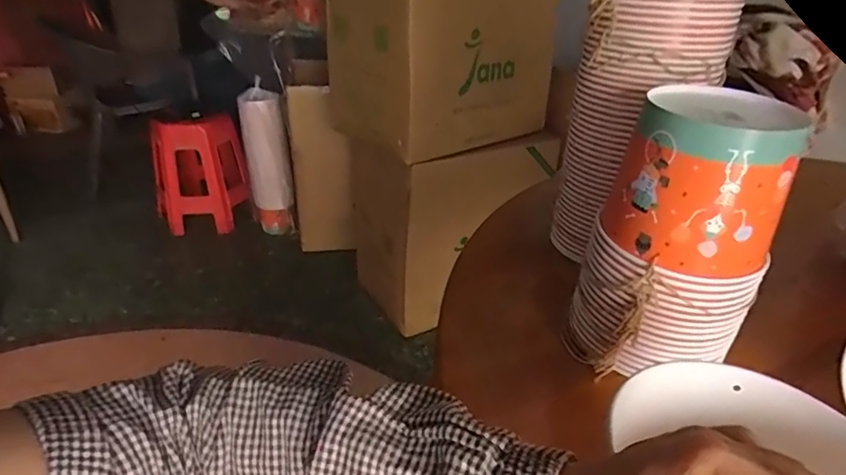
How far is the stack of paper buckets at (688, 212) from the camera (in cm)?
49.0
